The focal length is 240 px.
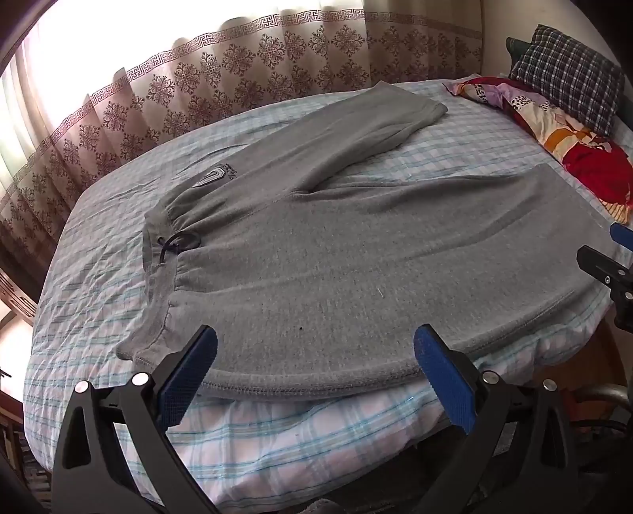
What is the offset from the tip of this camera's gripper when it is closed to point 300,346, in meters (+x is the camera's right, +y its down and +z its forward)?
(-0.011, 0.036, 0.061)

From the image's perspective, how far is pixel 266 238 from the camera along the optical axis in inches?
11.23

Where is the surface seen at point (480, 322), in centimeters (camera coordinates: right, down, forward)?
(14.3, 5.4, 16.9)

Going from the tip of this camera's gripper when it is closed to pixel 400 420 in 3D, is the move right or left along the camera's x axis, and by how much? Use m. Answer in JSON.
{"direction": "right", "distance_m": 0.055}

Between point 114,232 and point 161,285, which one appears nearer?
point 161,285

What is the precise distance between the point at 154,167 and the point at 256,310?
20.44 inches

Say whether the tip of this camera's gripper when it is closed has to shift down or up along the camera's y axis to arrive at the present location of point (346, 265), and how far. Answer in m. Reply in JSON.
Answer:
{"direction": "up", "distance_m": 0.029}

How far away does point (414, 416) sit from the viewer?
12.3cm

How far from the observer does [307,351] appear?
0.19 meters

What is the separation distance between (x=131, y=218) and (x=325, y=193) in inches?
15.63

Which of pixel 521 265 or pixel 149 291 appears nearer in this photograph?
pixel 521 265

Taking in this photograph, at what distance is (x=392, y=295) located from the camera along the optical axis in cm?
21.1

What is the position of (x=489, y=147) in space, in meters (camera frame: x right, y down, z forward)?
(0.359, -0.229, 0.360)

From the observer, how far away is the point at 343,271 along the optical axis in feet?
0.79

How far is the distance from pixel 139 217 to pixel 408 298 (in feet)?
1.58

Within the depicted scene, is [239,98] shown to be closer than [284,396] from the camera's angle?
No

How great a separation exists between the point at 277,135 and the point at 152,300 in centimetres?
41.9

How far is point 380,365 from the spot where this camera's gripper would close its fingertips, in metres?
0.06

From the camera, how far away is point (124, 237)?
1.155 feet

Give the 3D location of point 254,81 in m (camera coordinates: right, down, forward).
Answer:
(-0.228, -0.688, 0.734)

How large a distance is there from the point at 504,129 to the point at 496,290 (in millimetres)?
504

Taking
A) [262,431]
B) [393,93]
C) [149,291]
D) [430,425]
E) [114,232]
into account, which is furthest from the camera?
[393,93]

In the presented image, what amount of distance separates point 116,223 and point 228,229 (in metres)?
0.33

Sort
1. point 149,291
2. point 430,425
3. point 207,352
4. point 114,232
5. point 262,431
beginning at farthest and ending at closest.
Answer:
point 114,232, point 149,291, point 262,431, point 430,425, point 207,352

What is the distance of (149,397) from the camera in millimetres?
57

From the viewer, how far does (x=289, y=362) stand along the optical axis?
0.18 metres

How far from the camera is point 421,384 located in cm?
13.9
